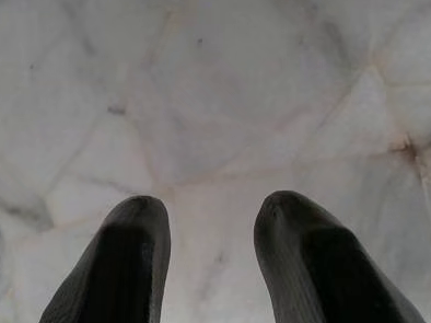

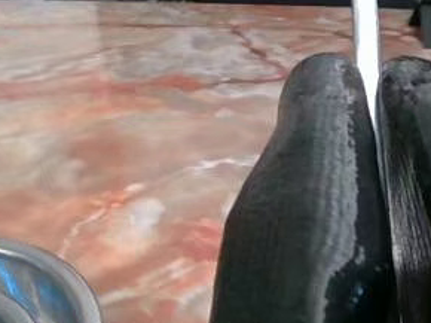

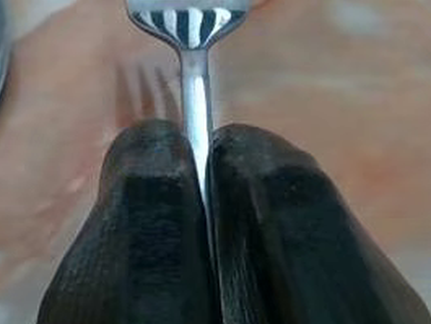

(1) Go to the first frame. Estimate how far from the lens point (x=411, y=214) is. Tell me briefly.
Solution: Approximately 66.9 centimeters.
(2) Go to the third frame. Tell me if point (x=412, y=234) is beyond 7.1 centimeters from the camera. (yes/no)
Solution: Yes
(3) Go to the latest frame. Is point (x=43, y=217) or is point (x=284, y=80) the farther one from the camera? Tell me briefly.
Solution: Point (x=284, y=80), it's more distant.
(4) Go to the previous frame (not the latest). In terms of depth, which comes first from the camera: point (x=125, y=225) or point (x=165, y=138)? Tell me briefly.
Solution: That would be point (x=125, y=225).
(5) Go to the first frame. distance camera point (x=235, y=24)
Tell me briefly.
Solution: Point (x=235, y=24) sits about 77.6 centimeters away.
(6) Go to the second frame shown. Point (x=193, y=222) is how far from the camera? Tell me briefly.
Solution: 39.8 centimeters.
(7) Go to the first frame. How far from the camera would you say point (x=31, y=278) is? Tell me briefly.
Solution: Roughly 76.6 centimeters from the viewpoint.
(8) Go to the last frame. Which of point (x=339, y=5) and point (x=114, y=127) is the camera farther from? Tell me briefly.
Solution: The more distant is point (x=339, y=5).
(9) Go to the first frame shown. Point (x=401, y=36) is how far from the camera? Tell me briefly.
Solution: Depth: 71.4 centimeters.
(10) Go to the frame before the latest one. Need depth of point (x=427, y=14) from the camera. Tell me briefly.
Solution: About 73.4 centimeters.
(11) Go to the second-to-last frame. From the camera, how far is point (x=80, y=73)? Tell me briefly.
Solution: Close to 65.9 centimeters.
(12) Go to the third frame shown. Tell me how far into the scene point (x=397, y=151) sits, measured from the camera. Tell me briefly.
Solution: It's 14.4 centimeters away.
